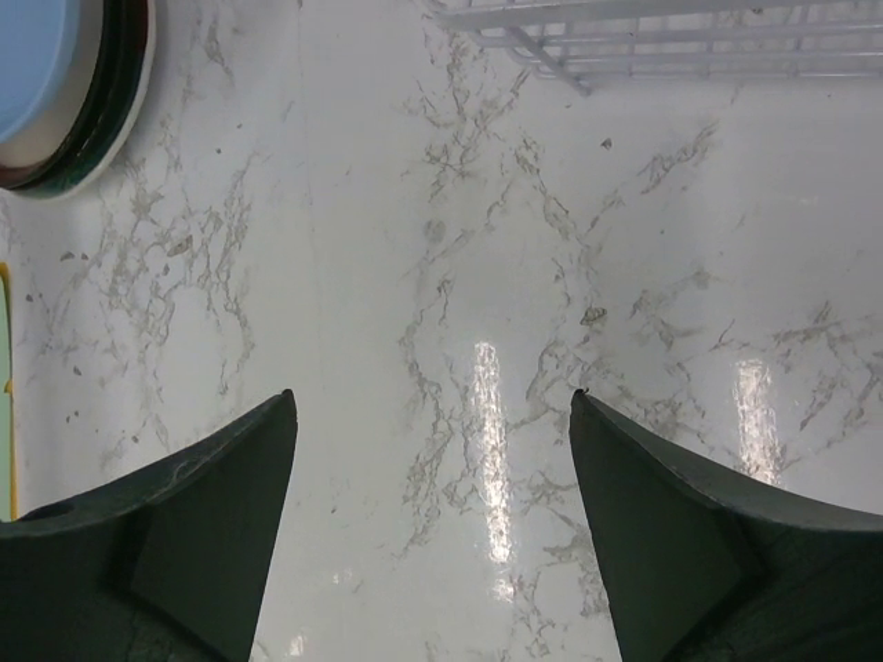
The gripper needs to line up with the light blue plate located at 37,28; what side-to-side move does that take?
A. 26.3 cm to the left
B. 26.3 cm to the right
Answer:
A. 26.3 cm to the left
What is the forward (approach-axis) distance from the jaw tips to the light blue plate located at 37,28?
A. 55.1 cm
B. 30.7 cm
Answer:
B. 30.7 cm
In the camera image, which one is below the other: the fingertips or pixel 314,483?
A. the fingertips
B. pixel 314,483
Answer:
B. pixel 314,483
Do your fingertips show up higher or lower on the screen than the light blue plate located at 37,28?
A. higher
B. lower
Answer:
B. lower
